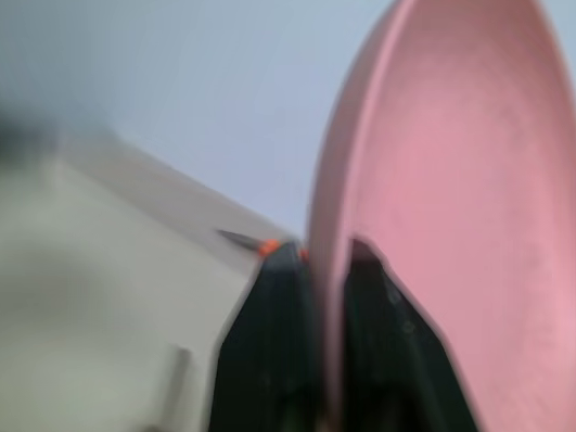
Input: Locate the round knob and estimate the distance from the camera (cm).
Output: Round knob not found.
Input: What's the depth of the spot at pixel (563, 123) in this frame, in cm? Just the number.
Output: 19
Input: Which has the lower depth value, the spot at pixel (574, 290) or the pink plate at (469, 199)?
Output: pink plate at (469, 199)
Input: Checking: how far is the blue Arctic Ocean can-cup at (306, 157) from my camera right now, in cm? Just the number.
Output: Blue Arctic Ocean can-cup not visible.
